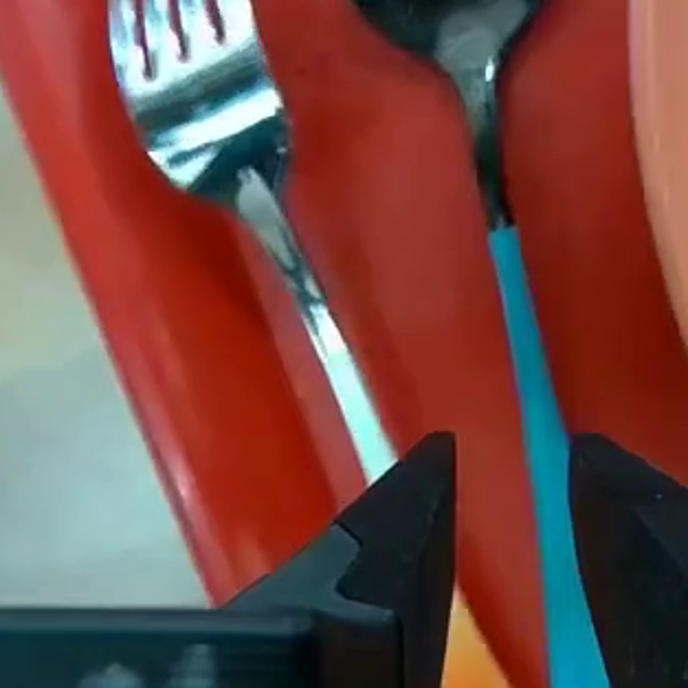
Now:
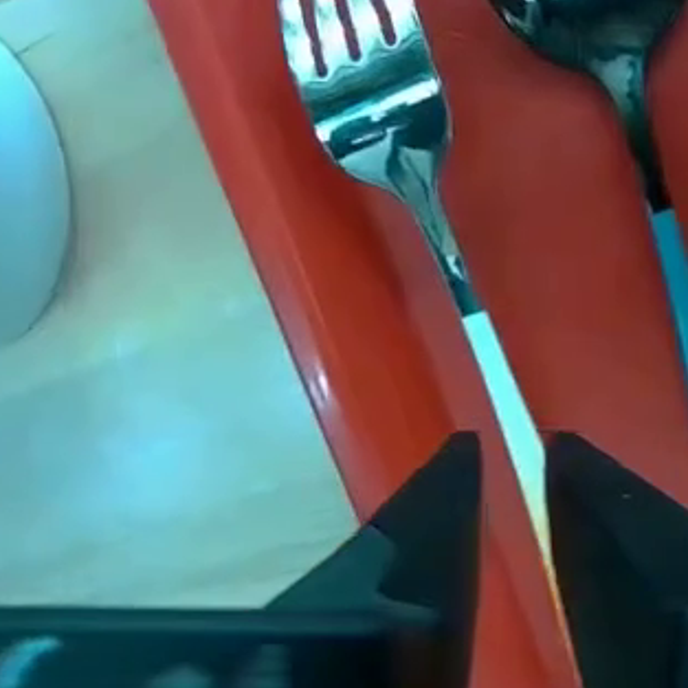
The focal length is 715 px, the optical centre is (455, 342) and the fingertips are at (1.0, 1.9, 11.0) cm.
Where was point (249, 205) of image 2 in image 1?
[84, 234]
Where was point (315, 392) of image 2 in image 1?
[158, 439]
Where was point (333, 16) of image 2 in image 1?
[163, 18]
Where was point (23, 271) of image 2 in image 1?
out of view
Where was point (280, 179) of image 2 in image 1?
[119, 202]
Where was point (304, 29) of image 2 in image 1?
[133, 32]
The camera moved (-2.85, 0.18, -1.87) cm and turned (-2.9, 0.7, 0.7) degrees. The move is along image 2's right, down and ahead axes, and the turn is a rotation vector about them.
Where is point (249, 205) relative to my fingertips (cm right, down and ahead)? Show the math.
Match in image 1: (84, 234)
Lens distortion: small
With the camera's turn undone = (84, 234) rotated by (2.9, -0.7, -0.7) degrees = (68, 201)
Parallax in x = 68 - 249 = -181 px
Pixels from centre = 68 - 455 = -387 px
Depth = (focal length × move right - pixels from centre × move ahead) / parallax = (715 × (-2.85) - (-387) × (-1.87)) / (-181) = (-2037.75 - 723.69) / (-181) = -2761.44 / (-181) = 15.3 cm
Right of the camera = (x - centre x) × depth / focal length = (249 - 455) × 15.3 / 715 = -4.4 cm
Down from the camera = (y - centre y) × depth / focal length = (205 - 342) × 15.3 / 715 = -2.9 cm
From the fingertips = (right, down, depth) - fingertips = (-4.4, -2.9, 15.3) - (1.0, 1.9, 11.0) = (-5.4, -4.8, 4.3) cm
Between the fingers? no
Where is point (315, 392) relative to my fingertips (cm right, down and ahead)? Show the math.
Match in image 1: (158, 439)
Lens distortion: small
With the camera's turn undone = (158, 439) rotated by (2.9, -0.7, -0.7) degrees = (150, 406)
Parallax in x = 150 - 315 = -165 px
Pixels from centre = 150 - 455 = -305 px
Depth = (focal length × move right - pixels from centre × move ahead) / parallax = (715 × (-2.85) - (-305) × (-1.87)) / (-165) = (-2037.75 - 570.35) / (-165) = -2608.1 / (-165) = 15.8 cm
Right of the camera = (x - centre x) × depth / focal length = (315 - 455) × 15.8 / 715 = -3.1 cm
Down from the camera = (y - centre y) × depth / focal length = (392 - 342) × 15.8 / 715 = 1.1 cm
From the fingertips = (right, down, depth) - fingertips = (-3.1, 1.1, 15.8) - (1.0, 1.9, 11.0) = (-4.1, -0.8, 4.8) cm
Between the fingers? no
